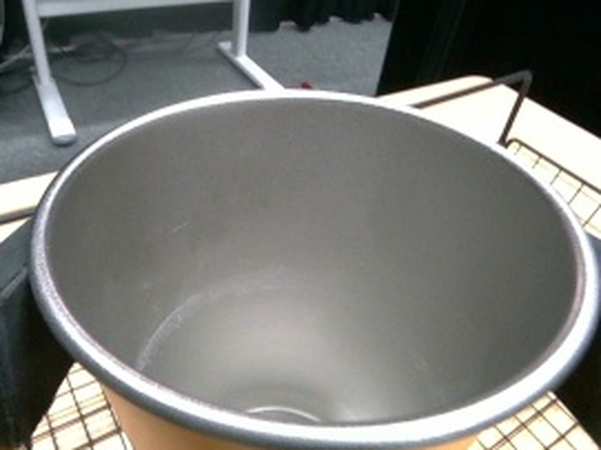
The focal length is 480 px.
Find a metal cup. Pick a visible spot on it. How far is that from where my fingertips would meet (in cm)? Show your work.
Where the fingertips would meet: pixel (285, 229), depth ≈ 11.2 cm
Metal cup: pixel (316, 273), depth ≈ 12.3 cm
Forward = object depth − fingertip depth = 12.3 − 11.2 = 1.1 cm
Right of the fingertips ≈ 0.9 cm
Down from the fingertips ≈ 1.2 cm
Total distance = √(forward² + right² + down²) = √(1.1² + 0.9² + 1.2²) = 1.9 cm
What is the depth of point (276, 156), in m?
0.109
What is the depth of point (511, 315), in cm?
8.0
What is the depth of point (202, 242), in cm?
11.2
